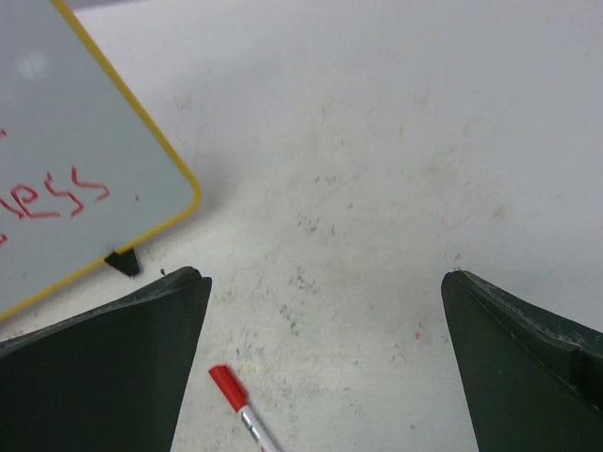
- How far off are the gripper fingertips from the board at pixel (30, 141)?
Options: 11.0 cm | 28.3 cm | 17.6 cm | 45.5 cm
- 28.3 cm
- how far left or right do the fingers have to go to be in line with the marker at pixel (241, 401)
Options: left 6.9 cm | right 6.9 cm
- left 6.9 cm
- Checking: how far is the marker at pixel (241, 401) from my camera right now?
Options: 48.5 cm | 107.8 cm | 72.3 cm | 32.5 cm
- 32.5 cm
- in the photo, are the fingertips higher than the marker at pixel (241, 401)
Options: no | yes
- yes
